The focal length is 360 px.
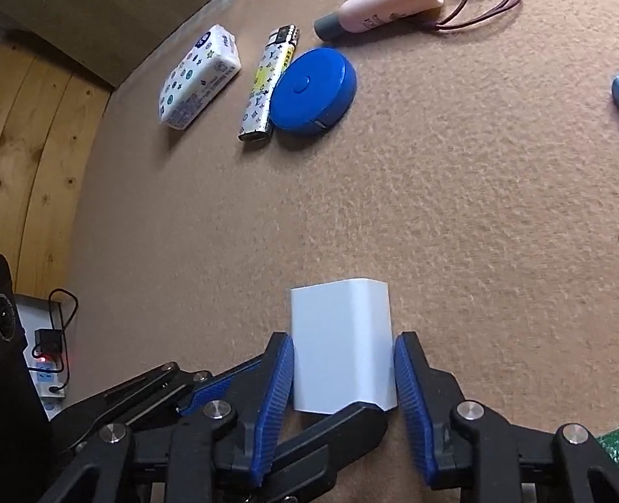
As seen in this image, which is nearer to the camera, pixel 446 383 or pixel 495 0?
pixel 446 383

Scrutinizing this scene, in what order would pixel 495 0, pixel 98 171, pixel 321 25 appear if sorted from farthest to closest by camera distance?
pixel 98 171, pixel 321 25, pixel 495 0

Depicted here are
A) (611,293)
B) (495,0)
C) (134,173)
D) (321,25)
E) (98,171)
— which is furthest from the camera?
(98,171)

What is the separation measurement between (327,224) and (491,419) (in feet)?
0.354

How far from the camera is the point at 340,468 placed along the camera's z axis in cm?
9.5

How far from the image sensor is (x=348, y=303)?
116mm

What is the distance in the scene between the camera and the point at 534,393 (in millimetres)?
91

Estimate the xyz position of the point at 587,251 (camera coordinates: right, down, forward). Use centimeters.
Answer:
(8.8, 0.0, 8.8)

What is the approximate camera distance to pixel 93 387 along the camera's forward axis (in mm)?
335

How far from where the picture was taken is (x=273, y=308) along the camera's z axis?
169 millimetres

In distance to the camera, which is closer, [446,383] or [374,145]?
[446,383]

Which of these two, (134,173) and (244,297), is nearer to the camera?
(244,297)

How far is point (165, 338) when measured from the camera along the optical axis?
9.16 inches

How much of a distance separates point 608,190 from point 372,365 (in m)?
0.099

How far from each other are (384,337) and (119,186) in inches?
13.94

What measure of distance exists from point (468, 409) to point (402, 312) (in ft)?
0.183

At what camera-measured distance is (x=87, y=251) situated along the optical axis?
403mm

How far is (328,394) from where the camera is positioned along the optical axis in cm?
11.2

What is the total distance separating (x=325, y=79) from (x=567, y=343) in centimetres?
15.2

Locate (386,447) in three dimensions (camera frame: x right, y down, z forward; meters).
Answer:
(0.028, 0.076, 0.120)

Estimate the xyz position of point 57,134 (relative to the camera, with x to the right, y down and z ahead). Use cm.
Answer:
(-43.3, -19.5, 47.0)

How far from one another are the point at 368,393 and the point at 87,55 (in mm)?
614

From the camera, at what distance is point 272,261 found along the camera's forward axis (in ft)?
0.574
